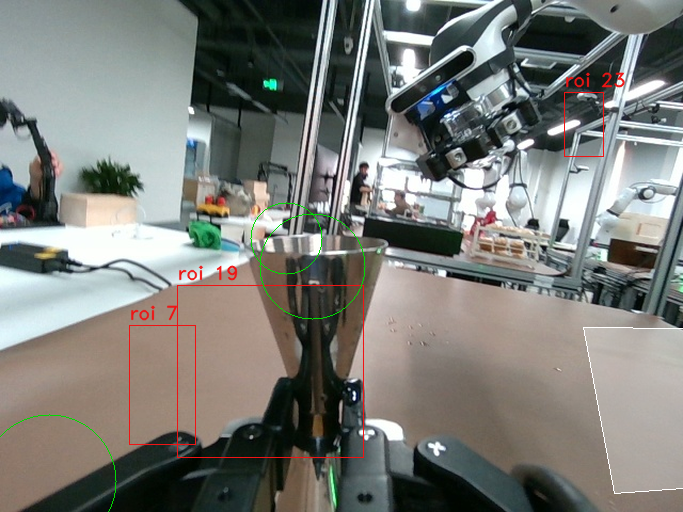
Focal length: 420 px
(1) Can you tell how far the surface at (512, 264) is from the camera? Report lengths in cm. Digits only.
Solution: 213.0
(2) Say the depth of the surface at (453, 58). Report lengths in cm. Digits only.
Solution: 41.2
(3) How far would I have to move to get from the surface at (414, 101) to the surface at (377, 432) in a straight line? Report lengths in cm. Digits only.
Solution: 38.9
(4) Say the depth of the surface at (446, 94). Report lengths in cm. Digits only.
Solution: 42.7
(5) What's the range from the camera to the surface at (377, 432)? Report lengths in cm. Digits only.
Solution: 11.9
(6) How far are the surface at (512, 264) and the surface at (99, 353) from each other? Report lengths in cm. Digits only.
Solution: 202.2
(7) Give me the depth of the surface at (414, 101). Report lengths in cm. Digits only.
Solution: 43.6
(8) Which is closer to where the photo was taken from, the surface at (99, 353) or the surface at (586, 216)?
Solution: surface at (99, 353)
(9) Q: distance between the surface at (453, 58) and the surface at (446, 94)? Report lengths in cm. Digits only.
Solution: 3.4
